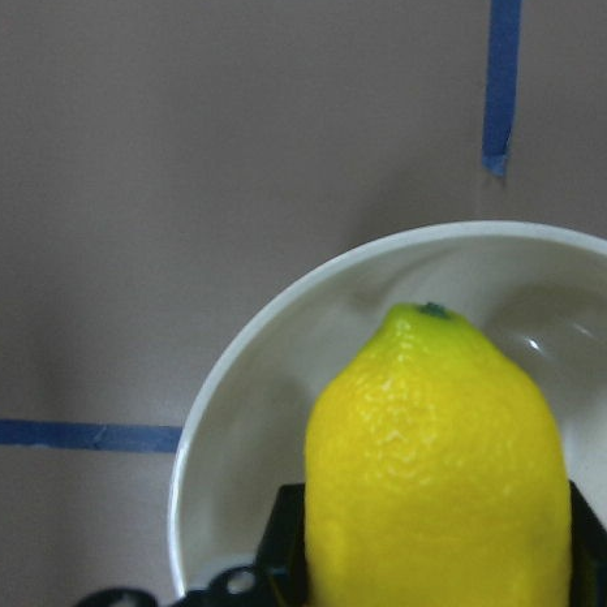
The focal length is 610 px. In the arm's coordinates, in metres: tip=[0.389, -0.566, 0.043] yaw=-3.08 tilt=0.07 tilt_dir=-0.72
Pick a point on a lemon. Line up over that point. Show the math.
Lemon: at (437, 483)
Where the gripper would land: (424, 512)
Error right in the picture ≈ 0.003 m
Error up in the picture ≈ 0.017 m
Picture right, in the arm's axes = (cos(yaw), sin(yaw)) = (cos(-3.08), sin(-3.08)) = (-0.998, -0.062)
Picture up, in the arm's axes = (-sin(yaw), cos(yaw)) = (0.062, -0.998)
Move = error right * picture right + error up * picture up = 0.003 * (-0.998, -0.062) + 0.017 * (0.062, -0.998) = (-0.002, -0.017) m
Target = tip + move = (0.389, -0.566) + (-0.002, -0.017) = (0.387, -0.583) m
Length of the move = sqrt((-0.002)^2 + (-0.017)^2) = 0.017 m
Lined up already (within 0.02 m)? 0.017 < 0.02, so yes
